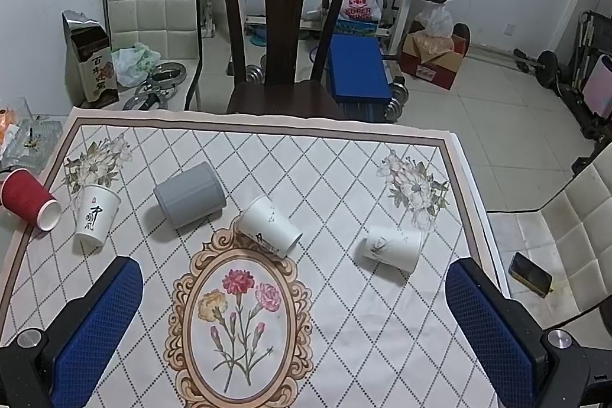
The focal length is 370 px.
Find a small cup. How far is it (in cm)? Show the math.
Position in the image: (389, 246)
Edges: (387, 263), (398, 229)
Apparent span = √((398 - 387)² + (263 - 229)²) = 36 px
Actual span ≈ 5.6 cm
Depth = focal length × actual span / apparent span = 370 × 5.6 / 36 = 57.6 cm
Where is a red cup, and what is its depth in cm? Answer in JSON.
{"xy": [25, 196], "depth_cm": 51.5}
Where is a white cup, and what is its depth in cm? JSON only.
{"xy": [97, 201], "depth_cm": 53.9}
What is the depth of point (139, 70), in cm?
126.8
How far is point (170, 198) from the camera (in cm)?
54.5
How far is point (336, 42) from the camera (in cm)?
188.6
